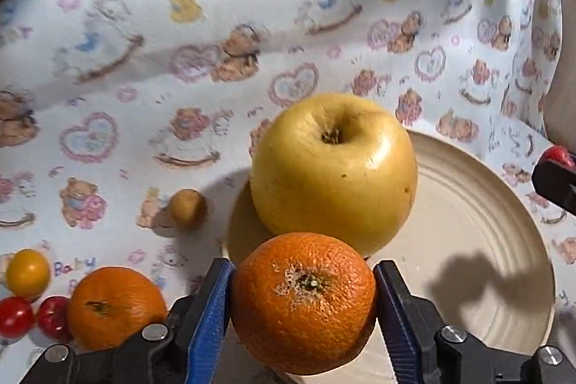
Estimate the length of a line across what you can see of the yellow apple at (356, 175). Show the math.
True size ≈ 7.8 cm
Edges: (256, 150), (415, 190)
Apparent size = √((415 - 256)² + (190 - 150)²) = 164 px
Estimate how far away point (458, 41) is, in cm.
26.9
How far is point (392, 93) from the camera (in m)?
0.27
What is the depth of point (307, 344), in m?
0.09
